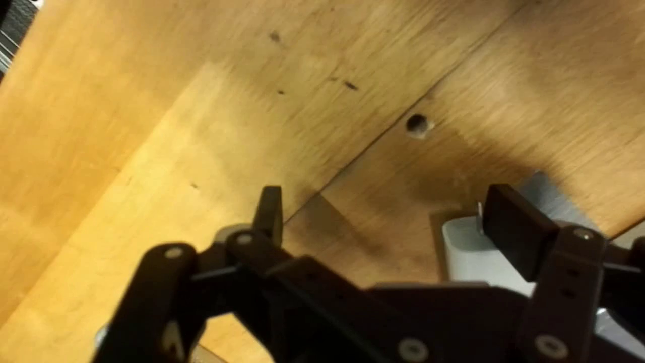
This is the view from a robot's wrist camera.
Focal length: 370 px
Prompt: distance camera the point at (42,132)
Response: 18.4cm

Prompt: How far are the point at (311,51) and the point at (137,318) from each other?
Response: 11.6cm

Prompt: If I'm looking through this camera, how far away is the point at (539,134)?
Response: 15.4cm

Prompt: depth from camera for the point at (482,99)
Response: 15.2cm

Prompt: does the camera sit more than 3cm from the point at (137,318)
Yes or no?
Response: yes

